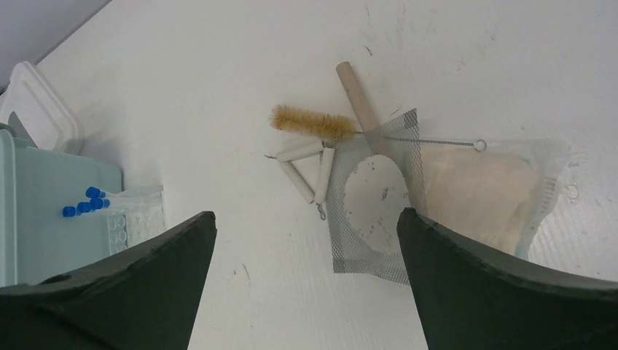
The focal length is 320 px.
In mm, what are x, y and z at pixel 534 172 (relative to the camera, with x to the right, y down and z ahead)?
(166, -4, 229)

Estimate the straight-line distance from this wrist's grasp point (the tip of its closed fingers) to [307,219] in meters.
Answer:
0.174

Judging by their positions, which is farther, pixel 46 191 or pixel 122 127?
pixel 122 127

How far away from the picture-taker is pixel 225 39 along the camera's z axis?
0.392m

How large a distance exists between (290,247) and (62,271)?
0.864 ft

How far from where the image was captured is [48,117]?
21.43 inches

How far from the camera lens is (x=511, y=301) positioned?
66mm

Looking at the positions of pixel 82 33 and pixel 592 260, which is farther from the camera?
pixel 82 33

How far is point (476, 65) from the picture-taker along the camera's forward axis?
0.261 m

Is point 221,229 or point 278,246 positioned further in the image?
point 221,229

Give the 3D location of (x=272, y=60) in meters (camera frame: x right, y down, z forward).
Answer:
(-0.041, -0.133, 0.356)

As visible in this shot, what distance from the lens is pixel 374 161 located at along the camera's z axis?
0.269 meters

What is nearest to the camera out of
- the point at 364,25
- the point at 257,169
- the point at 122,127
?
the point at 364,25

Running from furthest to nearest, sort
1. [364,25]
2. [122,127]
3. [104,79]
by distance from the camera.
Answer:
[104,79], [122,127], [364,25]

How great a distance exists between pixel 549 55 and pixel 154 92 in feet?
1.502

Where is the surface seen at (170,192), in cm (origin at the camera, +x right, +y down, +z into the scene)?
(-18.5, 2.0, 41.7)

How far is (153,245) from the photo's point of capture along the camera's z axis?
0.099 m

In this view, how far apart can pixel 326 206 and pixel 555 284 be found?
253mm

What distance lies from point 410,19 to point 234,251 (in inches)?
11.86

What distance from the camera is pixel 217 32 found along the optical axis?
15.71 inches

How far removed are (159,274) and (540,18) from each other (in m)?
0.310

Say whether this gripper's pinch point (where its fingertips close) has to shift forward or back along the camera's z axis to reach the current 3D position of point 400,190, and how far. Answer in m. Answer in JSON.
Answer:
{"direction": "forward", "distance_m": 0.090}

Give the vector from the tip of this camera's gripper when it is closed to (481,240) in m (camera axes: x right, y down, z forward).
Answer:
(0.129, 0.028, 0.083)

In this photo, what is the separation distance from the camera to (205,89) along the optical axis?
40.1cm

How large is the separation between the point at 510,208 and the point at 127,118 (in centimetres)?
49.9

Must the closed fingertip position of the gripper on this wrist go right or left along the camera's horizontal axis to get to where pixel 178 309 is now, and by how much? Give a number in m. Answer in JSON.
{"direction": "left", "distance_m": 0.043}

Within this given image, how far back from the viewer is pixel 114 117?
0.487 m
